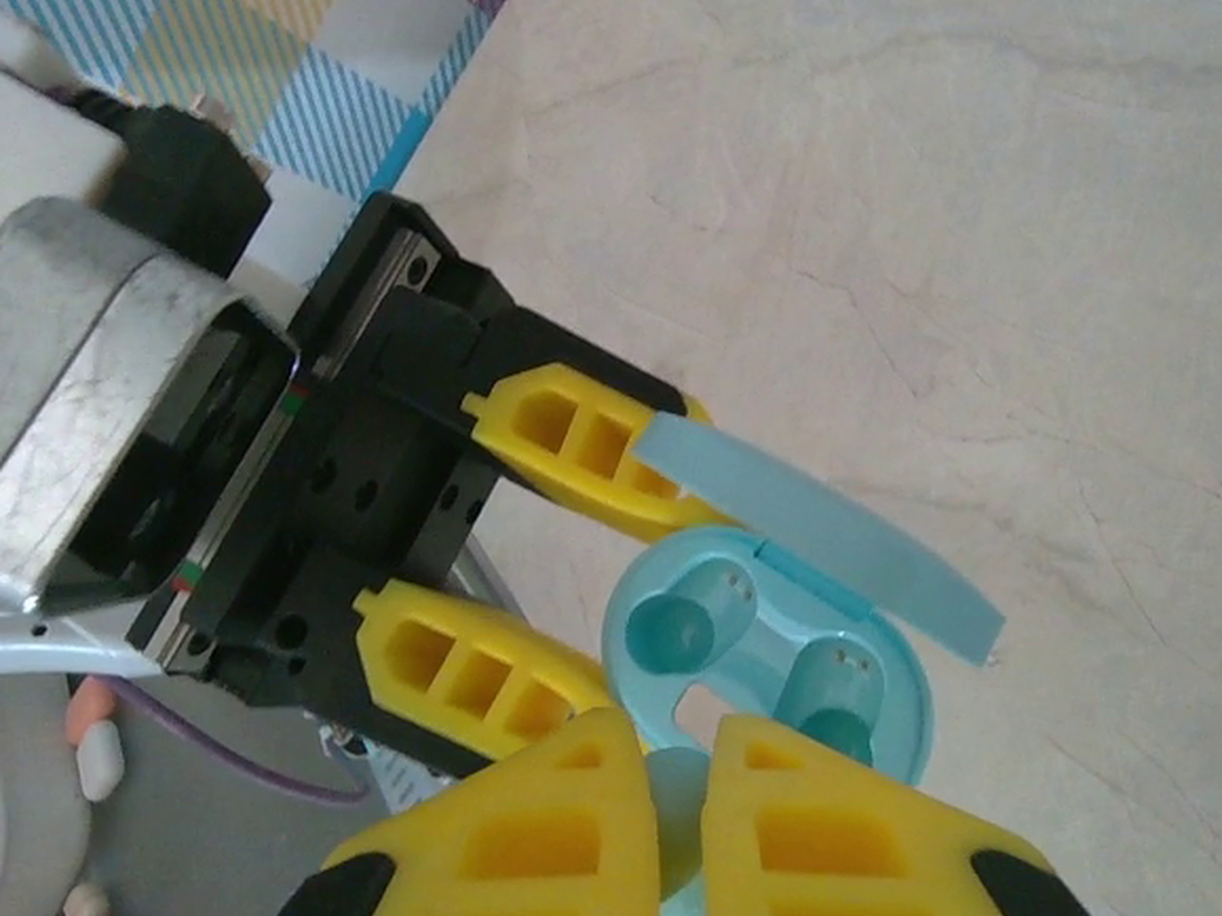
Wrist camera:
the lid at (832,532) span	5.5 cm
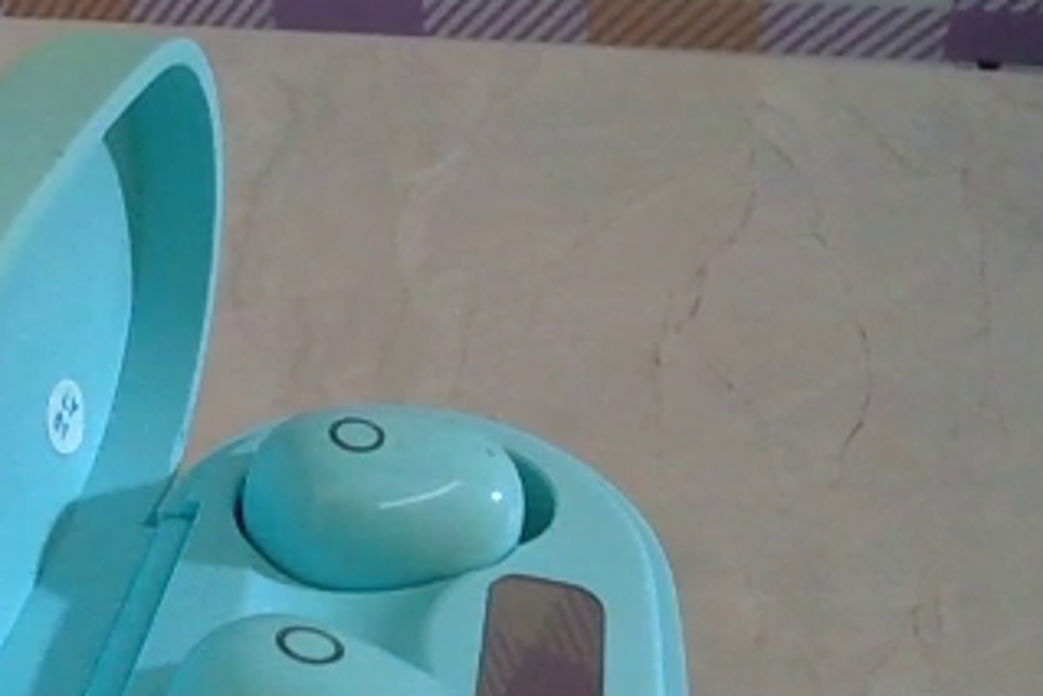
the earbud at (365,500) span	2.1 cm
